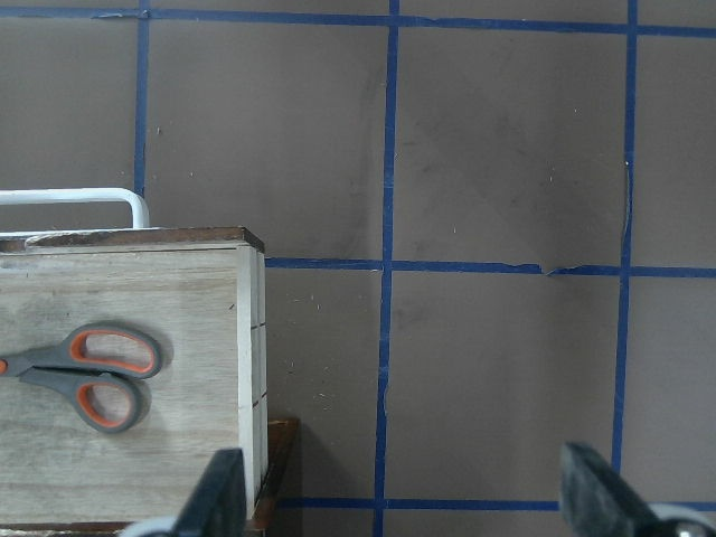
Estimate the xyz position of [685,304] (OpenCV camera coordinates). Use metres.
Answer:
(0.326, 0.035, 0.518)

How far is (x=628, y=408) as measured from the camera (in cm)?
52.0

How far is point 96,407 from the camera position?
388mm

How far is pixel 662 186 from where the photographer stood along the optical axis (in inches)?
20.24

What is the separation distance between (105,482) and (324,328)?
0.736 ft

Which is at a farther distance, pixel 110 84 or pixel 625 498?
pixel 110 84

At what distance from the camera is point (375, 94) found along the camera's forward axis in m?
0.506

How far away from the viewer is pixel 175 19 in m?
0.500

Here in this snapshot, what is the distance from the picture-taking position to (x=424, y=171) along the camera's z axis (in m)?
0.510

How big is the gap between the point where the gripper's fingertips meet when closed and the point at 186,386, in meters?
0.271

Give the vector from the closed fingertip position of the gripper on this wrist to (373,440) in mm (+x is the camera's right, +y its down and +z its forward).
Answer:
(1, 111, 356)

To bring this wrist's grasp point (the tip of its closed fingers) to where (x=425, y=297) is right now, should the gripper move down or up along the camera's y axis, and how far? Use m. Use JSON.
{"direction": "up", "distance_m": 0.031}

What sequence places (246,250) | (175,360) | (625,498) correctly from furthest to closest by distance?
1. (175,360)
2. (246,250)
3. (625,498)

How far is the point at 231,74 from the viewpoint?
0.503 m

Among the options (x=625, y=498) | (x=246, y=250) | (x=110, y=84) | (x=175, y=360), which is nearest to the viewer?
(x=625, y=498)

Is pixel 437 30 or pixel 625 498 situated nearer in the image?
pixel 625 498

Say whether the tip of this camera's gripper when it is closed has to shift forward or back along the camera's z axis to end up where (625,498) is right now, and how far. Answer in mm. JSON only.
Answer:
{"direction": "back", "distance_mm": 46}

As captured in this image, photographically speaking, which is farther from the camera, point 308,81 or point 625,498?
point 308,81

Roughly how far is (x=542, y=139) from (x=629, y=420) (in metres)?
0.294

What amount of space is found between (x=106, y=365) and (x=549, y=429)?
1.347 ft

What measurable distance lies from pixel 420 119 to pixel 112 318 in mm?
328

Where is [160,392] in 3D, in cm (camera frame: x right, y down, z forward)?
(-14.9, 9.1, 38.9)

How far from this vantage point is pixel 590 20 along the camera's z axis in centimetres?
50.7

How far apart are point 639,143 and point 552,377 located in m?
0.247

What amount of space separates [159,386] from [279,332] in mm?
144

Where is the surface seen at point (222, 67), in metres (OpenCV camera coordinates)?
(-0.133, -0.196, 0.502)

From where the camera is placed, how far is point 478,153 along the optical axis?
51.0 cm
